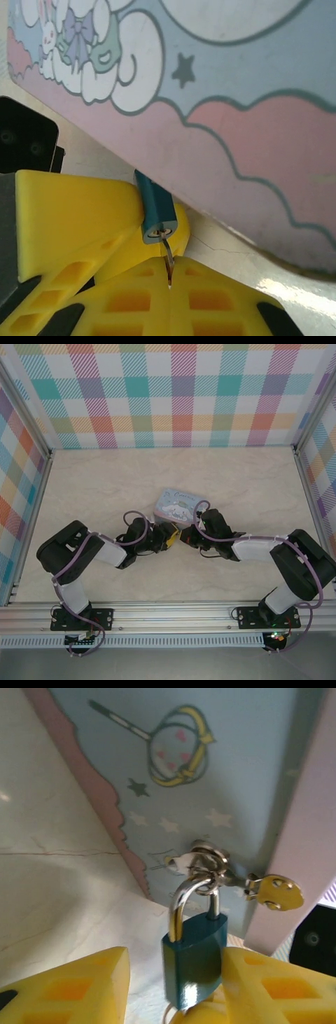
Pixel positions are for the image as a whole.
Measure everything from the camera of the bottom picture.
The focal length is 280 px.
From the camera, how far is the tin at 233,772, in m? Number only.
0.053

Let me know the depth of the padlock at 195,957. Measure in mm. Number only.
86

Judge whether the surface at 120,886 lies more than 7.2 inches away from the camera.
no

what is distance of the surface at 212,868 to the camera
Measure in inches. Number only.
3.3

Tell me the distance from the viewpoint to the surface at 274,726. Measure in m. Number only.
0.042

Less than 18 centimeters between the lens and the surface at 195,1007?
yes

